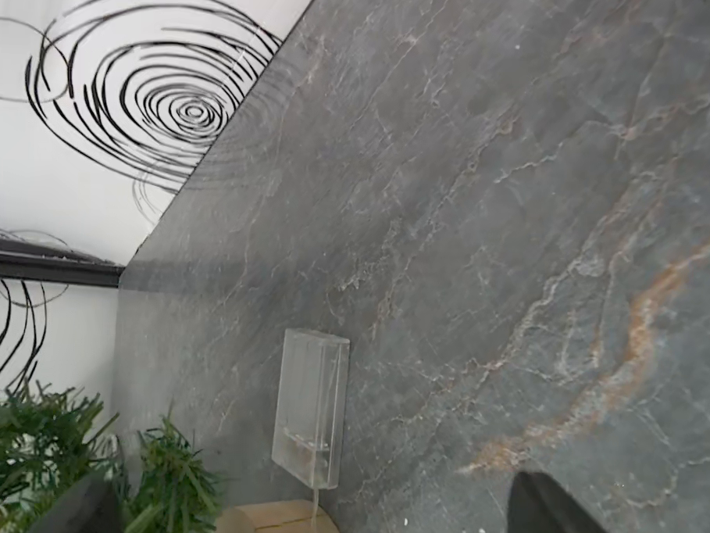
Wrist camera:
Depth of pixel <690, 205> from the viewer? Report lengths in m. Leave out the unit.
0.178
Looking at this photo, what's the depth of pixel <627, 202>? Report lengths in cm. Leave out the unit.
19.4
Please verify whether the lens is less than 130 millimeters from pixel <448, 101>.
no
